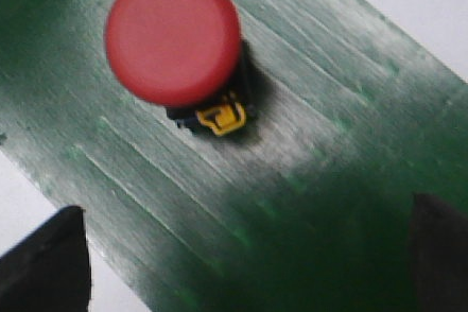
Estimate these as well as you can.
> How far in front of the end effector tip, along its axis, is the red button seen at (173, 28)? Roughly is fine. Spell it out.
four centimetres
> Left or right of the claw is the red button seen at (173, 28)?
left
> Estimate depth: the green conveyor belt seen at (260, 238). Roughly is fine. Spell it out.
twenty centimetres
